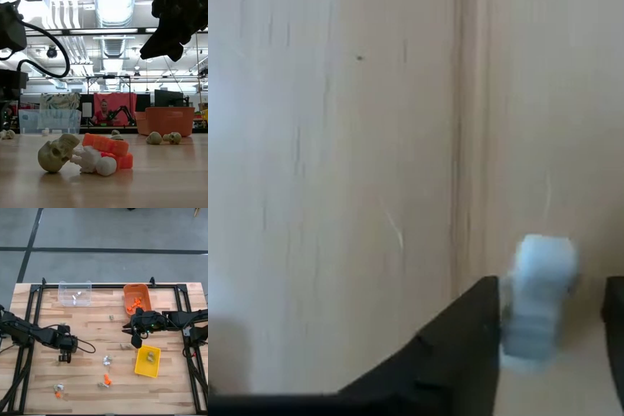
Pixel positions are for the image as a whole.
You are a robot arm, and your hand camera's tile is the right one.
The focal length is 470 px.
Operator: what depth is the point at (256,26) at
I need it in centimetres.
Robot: Around 12.8 centimetres.
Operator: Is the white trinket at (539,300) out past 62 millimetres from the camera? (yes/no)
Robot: Yes.
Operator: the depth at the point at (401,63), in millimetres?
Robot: Around 114 millimetres.
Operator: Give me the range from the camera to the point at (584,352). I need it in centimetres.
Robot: Around 10.3 centimetres.
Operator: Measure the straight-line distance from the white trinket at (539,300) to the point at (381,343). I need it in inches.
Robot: Around 1.8 inches.
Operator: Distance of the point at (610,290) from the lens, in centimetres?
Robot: Around 9.4 centimetres.
